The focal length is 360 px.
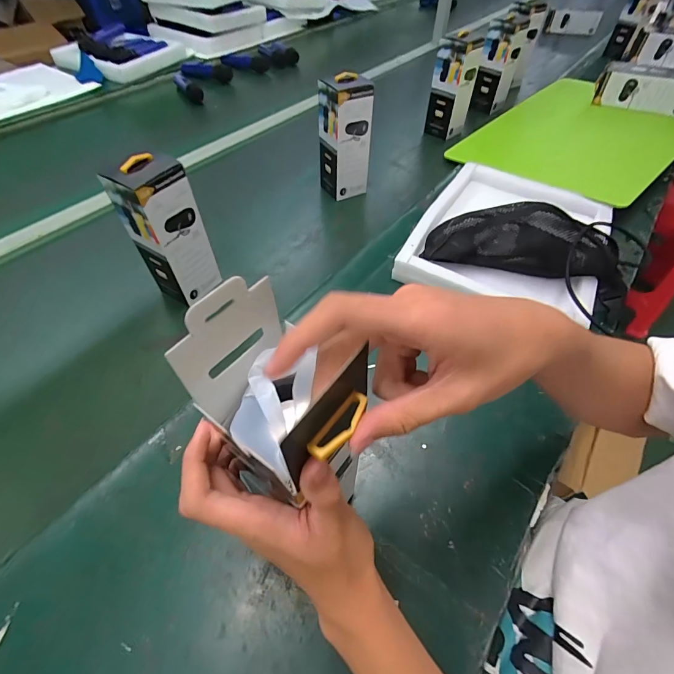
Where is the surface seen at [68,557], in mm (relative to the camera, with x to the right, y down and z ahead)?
(-267, 219, 359)

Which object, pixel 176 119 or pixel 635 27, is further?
pixel 635 27

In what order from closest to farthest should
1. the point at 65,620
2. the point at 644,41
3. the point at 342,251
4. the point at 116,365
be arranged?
the point at 65,620 < the point at 116,365 < the point at 342,251 < the point at 644,41

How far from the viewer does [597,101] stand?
1.001 m

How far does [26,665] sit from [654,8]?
2313 mm

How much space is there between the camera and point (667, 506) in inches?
11.72

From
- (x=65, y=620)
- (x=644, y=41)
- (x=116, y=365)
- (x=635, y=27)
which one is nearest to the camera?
(x=65, y=620)

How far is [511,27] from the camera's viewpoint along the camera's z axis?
963mm

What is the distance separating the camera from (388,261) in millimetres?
634

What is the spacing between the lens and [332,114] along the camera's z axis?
0.654 m

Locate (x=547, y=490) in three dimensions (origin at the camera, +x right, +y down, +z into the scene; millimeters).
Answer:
(233, 169, 401)

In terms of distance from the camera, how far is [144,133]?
3.974 ft

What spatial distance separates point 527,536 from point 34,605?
48.1 centimetres

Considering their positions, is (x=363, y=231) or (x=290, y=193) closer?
(x=363, y=231)

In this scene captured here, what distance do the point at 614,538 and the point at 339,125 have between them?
698mm

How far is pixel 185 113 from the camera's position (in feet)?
3.777

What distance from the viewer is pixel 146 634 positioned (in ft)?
1.058

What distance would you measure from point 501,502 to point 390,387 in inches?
10.55

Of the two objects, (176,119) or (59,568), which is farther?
(176,119)

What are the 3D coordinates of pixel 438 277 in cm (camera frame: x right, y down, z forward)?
(15.7, -9.2, 56.0)

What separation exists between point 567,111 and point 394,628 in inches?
48.97

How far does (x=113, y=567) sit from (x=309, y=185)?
86.4 centimetres

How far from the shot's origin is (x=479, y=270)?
58.4cm
